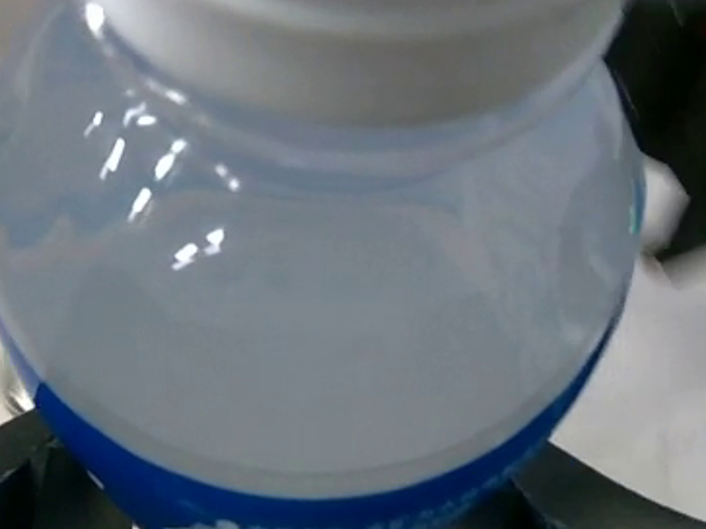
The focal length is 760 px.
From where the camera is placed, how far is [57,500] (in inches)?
3.44

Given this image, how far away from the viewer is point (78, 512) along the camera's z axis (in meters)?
0.096

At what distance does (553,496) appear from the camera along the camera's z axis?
0.080 metres

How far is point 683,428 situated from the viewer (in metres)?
0.497

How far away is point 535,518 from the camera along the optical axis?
72 mm

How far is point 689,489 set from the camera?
1.567 feet

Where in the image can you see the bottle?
(312, 331)
